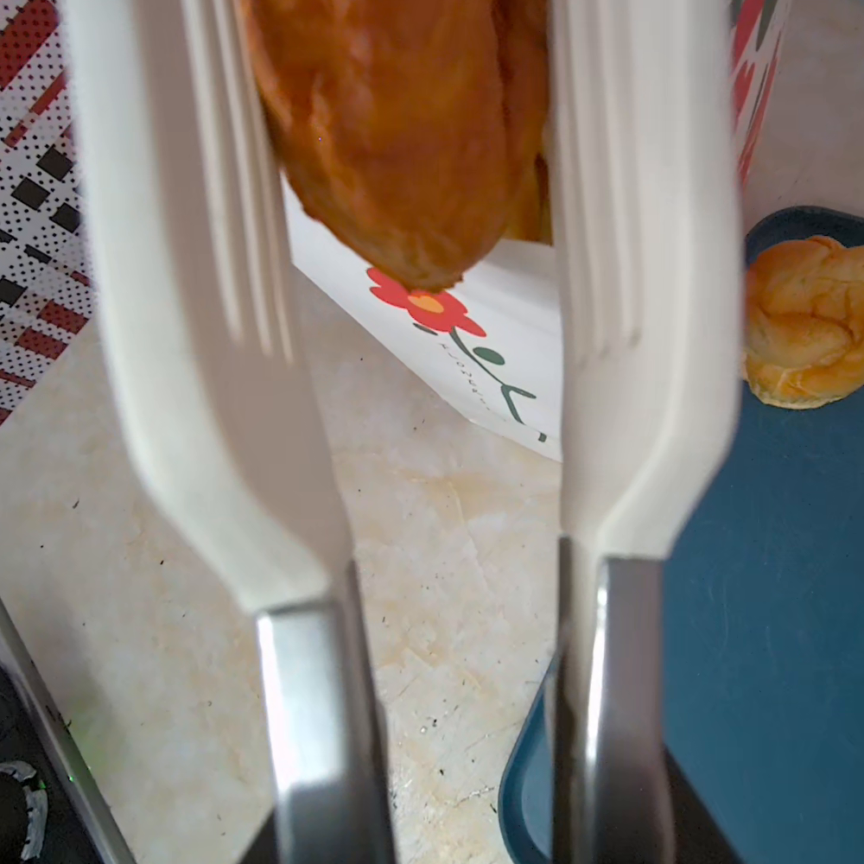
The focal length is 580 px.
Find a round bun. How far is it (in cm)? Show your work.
Pixel: (821, 291)
Endpoints: (821, 405), (825, 237)
Size in the image = √((825 − 821)² + (405 − 237)²) = 168 px
Physical size ≈ 8.3 cm
Distance from the camera = focal length × physical size / size in the image = 580 × 8.3 / 168 = 28.7 cm
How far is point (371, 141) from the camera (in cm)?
7.5
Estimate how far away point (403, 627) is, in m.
0.358
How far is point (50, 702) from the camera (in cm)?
41.9
